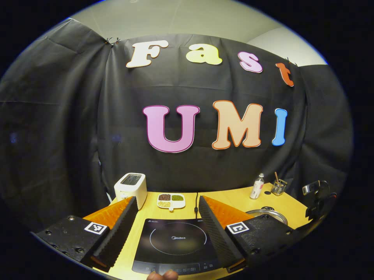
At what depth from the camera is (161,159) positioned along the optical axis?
706 mm

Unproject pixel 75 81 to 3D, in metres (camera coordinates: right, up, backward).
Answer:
(-0.587, 0.377, -0.392)

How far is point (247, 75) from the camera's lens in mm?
651

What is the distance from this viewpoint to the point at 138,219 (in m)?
0.427

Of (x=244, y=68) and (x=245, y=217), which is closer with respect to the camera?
(x=245, y=217)

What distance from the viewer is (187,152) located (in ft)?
2.305

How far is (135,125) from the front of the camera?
0.673 metres

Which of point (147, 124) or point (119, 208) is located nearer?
point (119, 208)

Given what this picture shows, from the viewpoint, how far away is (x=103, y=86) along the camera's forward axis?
2.057 ft

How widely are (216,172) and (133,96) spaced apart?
0.723 meters

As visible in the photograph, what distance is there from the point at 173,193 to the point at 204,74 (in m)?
0.833

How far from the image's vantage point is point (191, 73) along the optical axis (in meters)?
0.640

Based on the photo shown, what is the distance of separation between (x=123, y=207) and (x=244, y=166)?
786 mm

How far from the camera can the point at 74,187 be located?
41.4cm

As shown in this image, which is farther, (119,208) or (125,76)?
(125,76)

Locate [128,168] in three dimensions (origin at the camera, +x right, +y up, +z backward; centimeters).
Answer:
(-36.8, -20.8, -70.3)

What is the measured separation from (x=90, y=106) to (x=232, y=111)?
852mm
